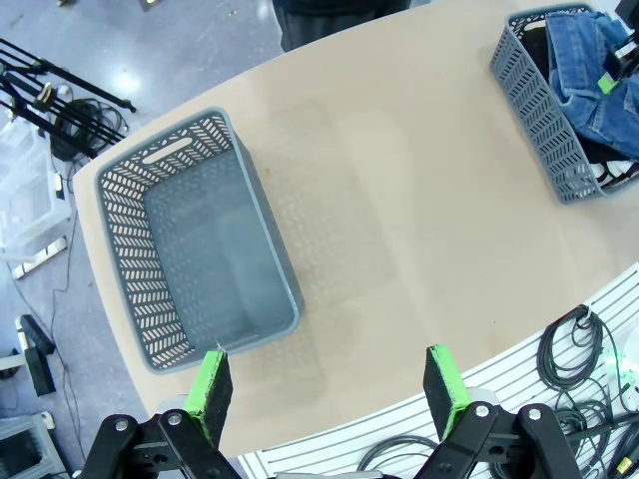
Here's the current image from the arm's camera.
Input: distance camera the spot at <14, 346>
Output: ~1535 mm
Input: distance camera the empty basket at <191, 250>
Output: ~552 mm
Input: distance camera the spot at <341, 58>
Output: ~555 mm
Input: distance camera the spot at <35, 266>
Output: ~1545 mm
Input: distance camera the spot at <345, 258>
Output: ~529 mm
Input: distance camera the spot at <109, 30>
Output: ~1640 mm
